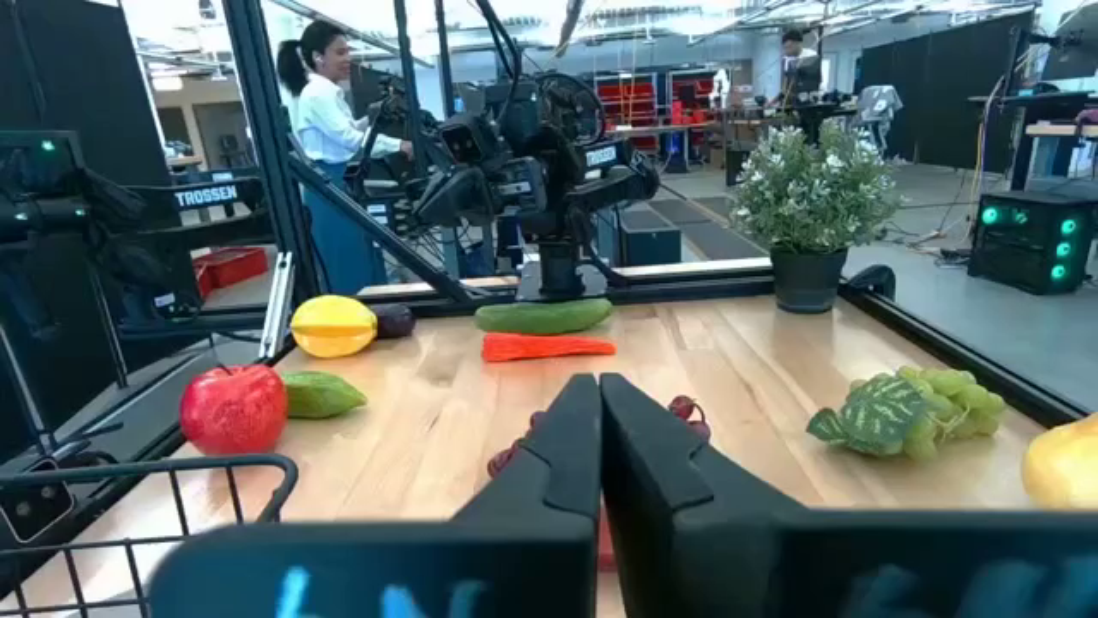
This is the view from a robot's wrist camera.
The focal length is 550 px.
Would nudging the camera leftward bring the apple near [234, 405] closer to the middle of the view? Yes.
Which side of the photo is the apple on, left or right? Left.
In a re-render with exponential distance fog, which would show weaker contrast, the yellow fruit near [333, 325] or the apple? The yellow fruit.
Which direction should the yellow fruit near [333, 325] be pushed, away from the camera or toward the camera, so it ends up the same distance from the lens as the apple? Toward the camera.
